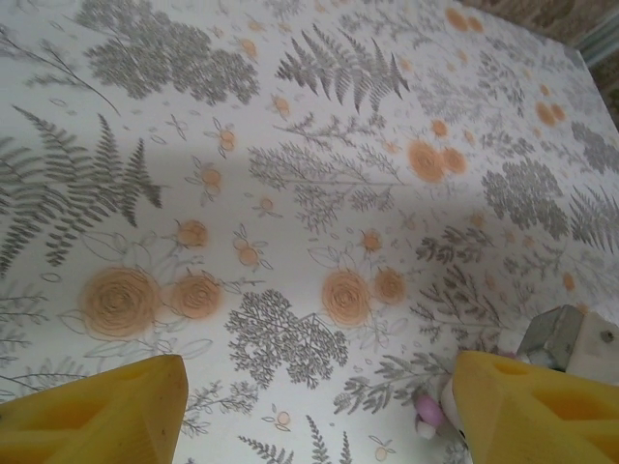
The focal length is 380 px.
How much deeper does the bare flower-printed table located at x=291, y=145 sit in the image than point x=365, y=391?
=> 4.5 cm
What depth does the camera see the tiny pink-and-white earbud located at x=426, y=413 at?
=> 25.9 cm
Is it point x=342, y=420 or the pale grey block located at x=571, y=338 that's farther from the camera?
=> point x=342, y=420
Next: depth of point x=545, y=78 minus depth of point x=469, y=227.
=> 20.3 cm
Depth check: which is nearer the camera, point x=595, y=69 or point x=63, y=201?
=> point x=63, y=201
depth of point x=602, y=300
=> 42.9 cm
